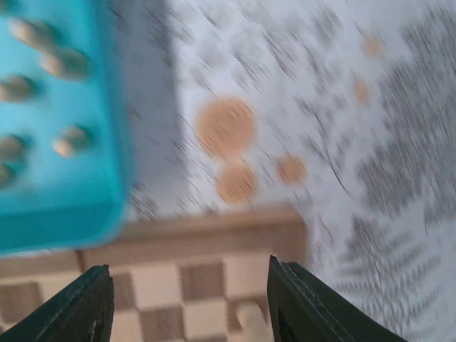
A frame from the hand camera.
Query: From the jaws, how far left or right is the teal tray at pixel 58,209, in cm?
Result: Around 9.3 cm left.
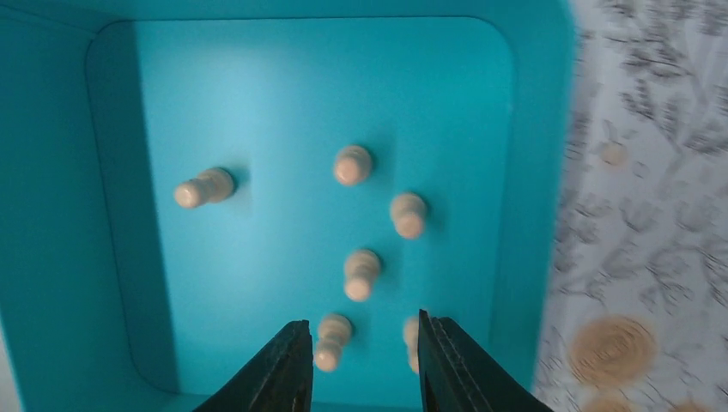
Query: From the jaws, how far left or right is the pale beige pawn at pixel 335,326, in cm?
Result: Around 1.8 cm left.
